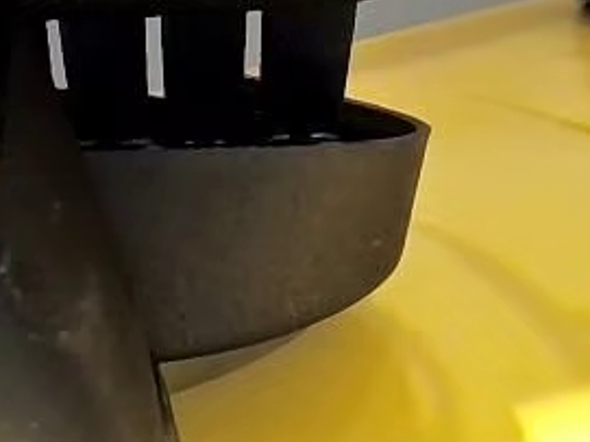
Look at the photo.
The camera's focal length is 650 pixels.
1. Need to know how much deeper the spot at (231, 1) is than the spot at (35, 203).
0.022 metres farther.
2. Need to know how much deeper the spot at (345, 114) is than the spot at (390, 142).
0.020 metres farther.
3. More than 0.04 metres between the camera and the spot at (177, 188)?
Yep
